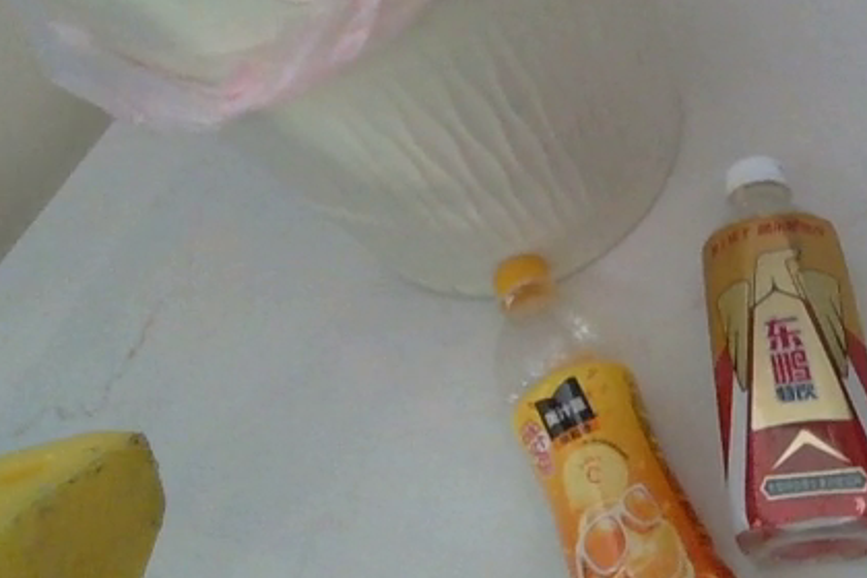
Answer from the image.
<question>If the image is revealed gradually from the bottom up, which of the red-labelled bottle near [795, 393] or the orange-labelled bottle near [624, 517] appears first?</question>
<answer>the orange-labelled bottle</answer>
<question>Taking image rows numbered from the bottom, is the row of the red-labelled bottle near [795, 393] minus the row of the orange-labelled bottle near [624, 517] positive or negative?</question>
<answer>positive</answer>
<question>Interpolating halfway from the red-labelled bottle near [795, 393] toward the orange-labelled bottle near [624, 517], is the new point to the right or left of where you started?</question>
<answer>left</answer>
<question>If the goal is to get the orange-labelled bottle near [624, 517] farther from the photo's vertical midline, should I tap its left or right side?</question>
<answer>left</answer>
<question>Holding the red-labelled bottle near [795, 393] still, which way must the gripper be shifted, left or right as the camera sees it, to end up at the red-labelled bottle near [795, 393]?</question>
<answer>right</answer>
